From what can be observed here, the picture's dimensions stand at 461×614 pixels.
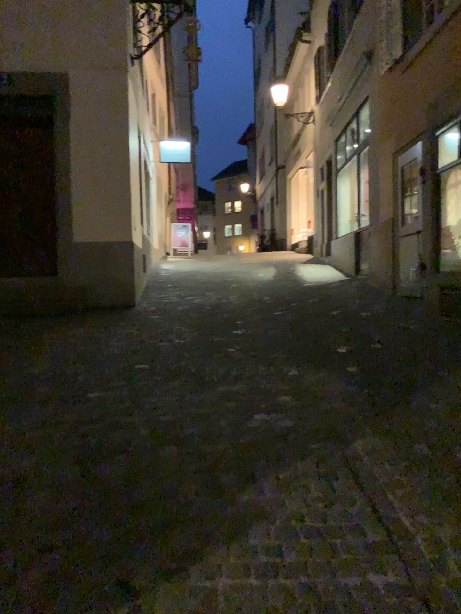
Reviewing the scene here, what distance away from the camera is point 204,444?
2.83 metres

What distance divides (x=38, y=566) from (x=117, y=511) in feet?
1.36

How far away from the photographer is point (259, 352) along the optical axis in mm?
4656

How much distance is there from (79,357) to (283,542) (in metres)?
2.83

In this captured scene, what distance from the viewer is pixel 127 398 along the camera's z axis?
3.47 metres

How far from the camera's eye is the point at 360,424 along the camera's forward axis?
10.2 ft

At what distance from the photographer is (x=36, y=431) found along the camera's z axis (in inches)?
115

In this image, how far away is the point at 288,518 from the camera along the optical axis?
2.15 metres

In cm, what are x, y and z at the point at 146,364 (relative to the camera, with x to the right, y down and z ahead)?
(-69, 53, 420)

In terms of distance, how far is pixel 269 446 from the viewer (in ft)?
9.26

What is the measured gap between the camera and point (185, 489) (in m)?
2.37

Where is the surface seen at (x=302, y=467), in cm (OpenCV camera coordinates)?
(37, 86, 259)

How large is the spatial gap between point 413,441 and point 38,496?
1.99m

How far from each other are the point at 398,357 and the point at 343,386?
89cm

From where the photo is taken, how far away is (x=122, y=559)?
6.16ft

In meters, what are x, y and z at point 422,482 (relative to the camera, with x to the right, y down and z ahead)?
(0.93, 0.88, 2.44)

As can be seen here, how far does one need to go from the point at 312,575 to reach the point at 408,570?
36 centimetres
